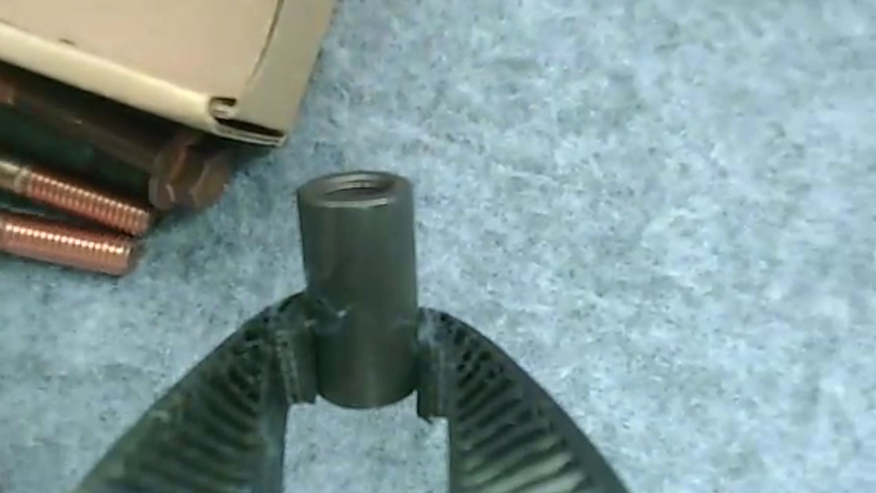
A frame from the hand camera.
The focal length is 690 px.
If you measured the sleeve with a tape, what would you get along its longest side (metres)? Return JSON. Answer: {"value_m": 0.04}
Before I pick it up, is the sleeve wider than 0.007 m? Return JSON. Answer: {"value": true}
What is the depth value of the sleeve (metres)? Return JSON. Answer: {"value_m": 0.11}
